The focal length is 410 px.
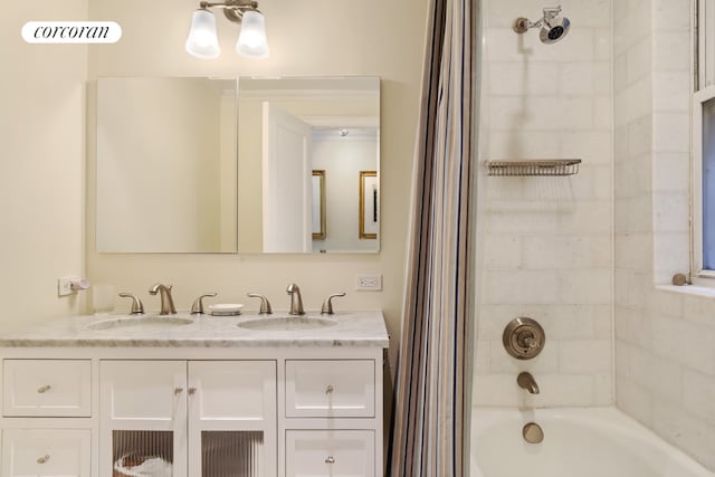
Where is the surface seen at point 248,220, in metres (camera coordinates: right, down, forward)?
(-0.55, -0.09, 2.06)

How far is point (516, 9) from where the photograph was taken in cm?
199

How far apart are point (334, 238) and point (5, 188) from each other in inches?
54.2

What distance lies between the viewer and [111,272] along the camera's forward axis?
82.0 inches

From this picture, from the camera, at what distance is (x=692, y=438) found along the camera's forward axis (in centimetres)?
150

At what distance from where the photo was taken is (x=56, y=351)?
150cm

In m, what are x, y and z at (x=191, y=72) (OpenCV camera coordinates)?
(-0.84, -0.84, 2.08)

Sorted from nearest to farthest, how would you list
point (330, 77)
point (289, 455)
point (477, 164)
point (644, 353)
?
1. point (477, 164)
2. point (289, 455)
3. point (644, 353)
4. point (330, 77)

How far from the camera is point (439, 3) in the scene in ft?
4.35

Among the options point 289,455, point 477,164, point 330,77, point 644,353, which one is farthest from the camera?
point 330,77

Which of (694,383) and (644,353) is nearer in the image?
(694,383)

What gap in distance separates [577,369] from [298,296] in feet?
4.50

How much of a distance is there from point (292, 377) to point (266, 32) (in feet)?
5.46

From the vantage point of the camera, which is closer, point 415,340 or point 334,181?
point 415,340

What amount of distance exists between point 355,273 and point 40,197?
146 centimetres

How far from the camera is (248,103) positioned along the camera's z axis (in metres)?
2.06

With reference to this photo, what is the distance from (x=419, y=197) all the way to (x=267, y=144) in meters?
0.97

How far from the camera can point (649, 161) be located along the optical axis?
170 cm

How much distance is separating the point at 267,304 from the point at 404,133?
1089 millimetres

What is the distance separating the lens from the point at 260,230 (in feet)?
6.77

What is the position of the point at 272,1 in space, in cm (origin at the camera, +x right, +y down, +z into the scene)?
(-43, -119, 207)

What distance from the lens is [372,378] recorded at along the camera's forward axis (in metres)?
1.49

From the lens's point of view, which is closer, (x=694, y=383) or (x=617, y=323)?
(x=694, y=383)
